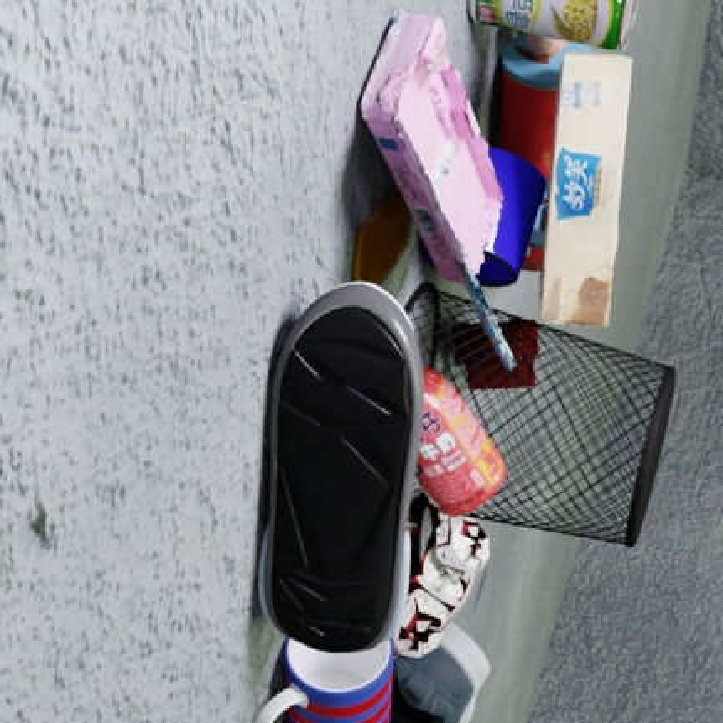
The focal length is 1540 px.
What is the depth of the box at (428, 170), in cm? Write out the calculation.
Edge pixels: (387, 27), (509, 370)
Physical size across the view ≈ 24.3 cm
Size in pixels = √((509 - 387)² + (370 - 27)²) = 364 px
Depth = focal length × physical size / size in pixels = 1540 × 24.3 / 364 = 102.8 cm
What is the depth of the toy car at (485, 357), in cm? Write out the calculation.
Edge pixels: (452, 353), (538, 353)
Physical size across the view ≈ 7.9 cm
Size in pixels = 538 - 452 = 86 px
Depth = focal length × physical size / size in pixels = 1540 × 7.9 / 86 = 141.5 cm
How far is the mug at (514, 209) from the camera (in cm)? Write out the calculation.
Edge pixels: (512, 152), (498, 287)
Physical size across the view ≈ 10.5 cm
Size in pixels = √((512 - 498)² + (287 - 152)²) = 136 px
Depth = focal length × physical size / size in pixels = 1540 × 10.5 / 136 = 118.9 cm
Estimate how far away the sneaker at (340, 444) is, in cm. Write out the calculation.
Edge pixels: (351, 283), (330, 652)
Physical size across the view ≈ 23.5 cm
Size in pixels = √((351 - 330)² + (652 - 283)²) = 370 px
Depth = focal length × physical size / size in pixels = 1540 × 23.5 / 370 = 97.8 cm
